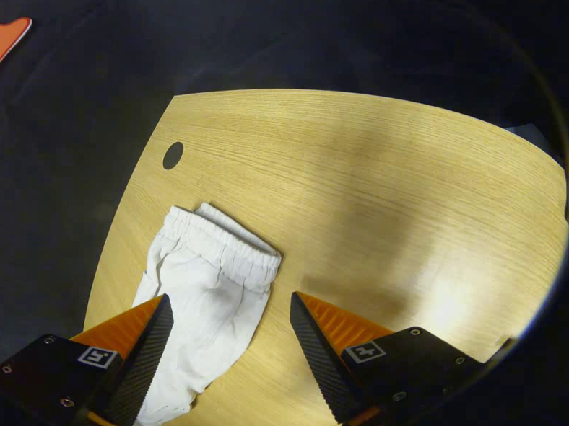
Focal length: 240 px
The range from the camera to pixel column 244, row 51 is 17.4 inches.
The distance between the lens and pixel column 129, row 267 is 14.4 inches.
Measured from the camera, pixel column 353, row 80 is 20.3 inches away.
